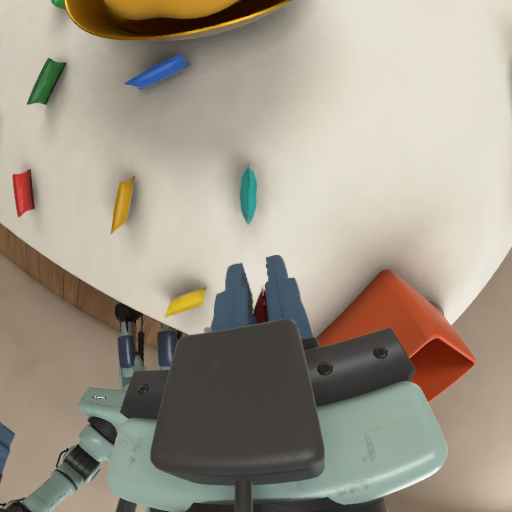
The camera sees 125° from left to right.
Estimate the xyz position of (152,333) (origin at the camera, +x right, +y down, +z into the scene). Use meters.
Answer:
(-0.709, 0.531, 1.446)

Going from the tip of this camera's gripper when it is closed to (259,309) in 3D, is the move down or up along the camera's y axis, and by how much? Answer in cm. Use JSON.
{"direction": "down", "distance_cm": 1.8}

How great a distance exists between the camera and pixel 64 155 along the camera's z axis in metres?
0.247

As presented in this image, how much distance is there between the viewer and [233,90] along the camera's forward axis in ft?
0.760

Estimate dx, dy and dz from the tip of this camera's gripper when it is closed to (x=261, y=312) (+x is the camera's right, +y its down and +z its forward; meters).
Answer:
(0.001, 0.019, -0.023)

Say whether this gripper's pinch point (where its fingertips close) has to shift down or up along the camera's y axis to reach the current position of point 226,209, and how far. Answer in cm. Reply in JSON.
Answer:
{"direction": "up", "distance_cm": 7.5}

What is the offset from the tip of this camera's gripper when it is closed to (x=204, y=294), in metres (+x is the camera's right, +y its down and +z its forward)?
(-0.084, 0.048, 0.211)

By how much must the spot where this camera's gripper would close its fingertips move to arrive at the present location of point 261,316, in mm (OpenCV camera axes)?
(1, 21, -26)

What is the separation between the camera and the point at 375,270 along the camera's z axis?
0.359 metres

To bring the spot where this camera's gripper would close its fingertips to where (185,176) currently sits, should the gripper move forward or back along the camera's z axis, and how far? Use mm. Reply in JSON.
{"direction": "forward", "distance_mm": 123}

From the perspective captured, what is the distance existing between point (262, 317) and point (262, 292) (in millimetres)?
22

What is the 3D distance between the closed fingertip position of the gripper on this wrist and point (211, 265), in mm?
198

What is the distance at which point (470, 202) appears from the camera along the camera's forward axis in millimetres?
301

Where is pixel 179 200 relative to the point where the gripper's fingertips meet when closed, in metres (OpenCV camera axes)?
(-0.103, -0.088, 0.137)

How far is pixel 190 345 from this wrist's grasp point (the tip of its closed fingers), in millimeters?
107

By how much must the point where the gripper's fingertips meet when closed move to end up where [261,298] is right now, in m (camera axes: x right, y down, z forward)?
(0.002, 0.012, -0.012)

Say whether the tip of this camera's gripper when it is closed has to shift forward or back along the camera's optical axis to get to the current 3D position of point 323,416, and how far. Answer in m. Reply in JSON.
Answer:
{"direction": "back", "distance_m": 0.110}

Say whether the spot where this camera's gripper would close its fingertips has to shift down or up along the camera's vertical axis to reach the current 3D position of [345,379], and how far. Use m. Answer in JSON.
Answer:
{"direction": "down", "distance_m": 0.020}
